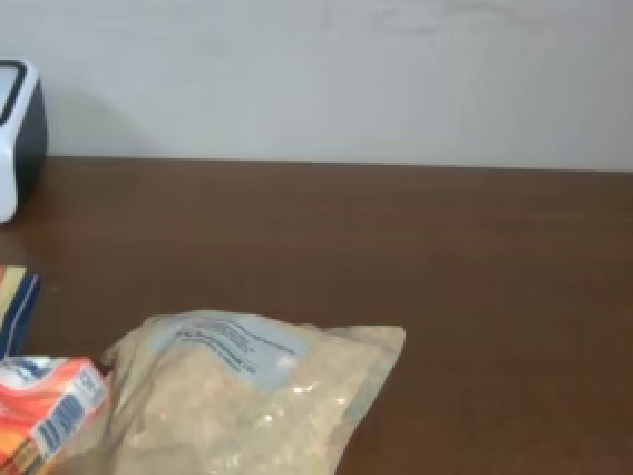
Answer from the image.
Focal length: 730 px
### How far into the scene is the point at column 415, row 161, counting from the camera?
63.4cm.

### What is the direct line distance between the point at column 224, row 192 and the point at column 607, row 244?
28.8cm.

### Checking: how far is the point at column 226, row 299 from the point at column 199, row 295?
1.8cm.

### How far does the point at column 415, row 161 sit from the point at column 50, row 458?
43.1cm.

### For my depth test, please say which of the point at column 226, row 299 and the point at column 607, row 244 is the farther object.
The point at column 607, row 244.

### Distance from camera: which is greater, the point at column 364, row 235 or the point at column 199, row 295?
The point at column 364, row 235.

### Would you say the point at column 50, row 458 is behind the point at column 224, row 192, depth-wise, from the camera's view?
No.

